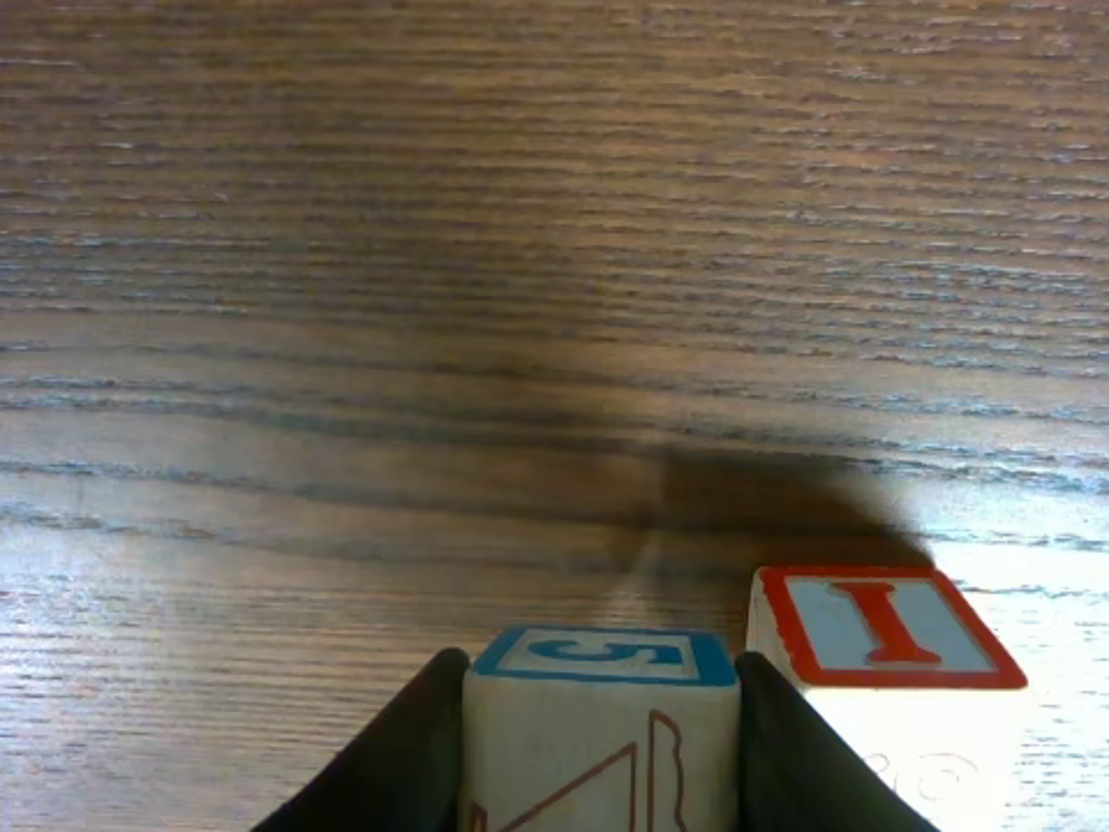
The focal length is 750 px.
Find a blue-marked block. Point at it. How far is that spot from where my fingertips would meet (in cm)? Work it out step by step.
Where the fingertips would meet: pixel (594, 689), depth ≈ 9.5 cm
Blue-marked block: pixel (585, 655), depth ≈ 8.6 cm
Forward = object depth − fingertip depth = 8.6 − 9.5 = -0.9 cm
Right of the fingertips ≈ -0.1 cm
Down from the fingertips ≈ -0.7 cm
Straight-line distance = √(forward² + right² + down²) = √((-0.9)² + (-0.1)² + (-0.7)²) = 1.1 cm
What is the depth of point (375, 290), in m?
0.106
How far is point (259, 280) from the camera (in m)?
0.106
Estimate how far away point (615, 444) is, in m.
0.113
